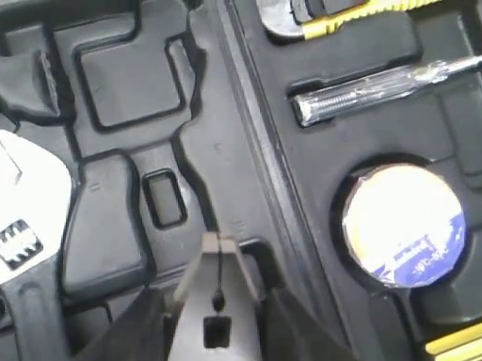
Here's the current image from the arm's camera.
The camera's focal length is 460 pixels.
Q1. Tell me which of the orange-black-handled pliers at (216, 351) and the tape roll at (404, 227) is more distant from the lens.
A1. the tape roll

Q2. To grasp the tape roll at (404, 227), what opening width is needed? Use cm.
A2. 5.2 cm

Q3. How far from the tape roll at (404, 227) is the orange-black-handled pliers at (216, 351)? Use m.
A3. 0.120 m

